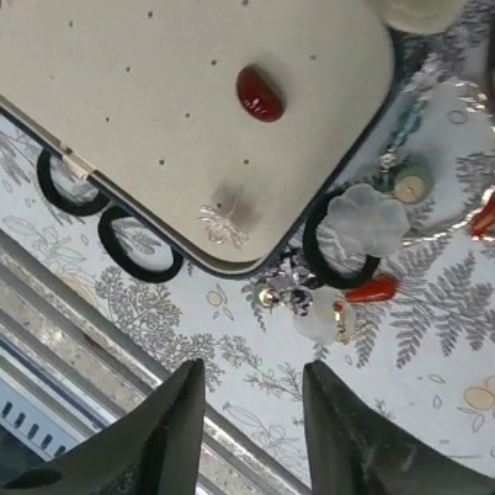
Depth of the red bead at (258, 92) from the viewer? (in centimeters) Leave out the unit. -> 17.6
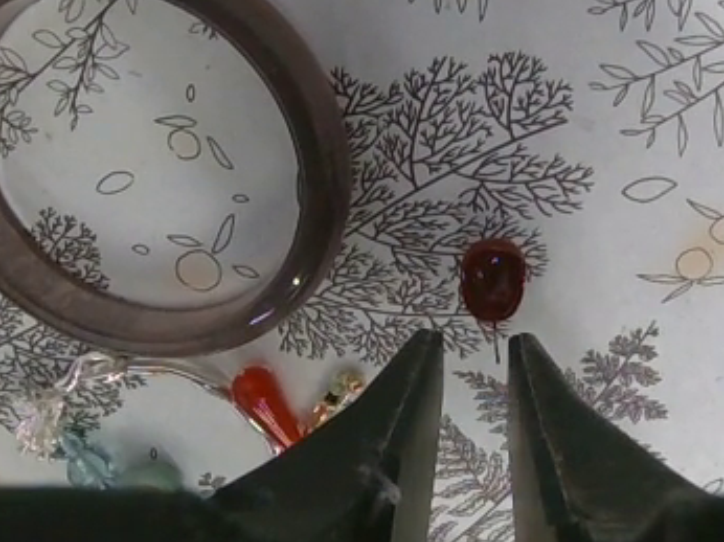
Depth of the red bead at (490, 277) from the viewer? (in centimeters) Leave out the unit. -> 15.1
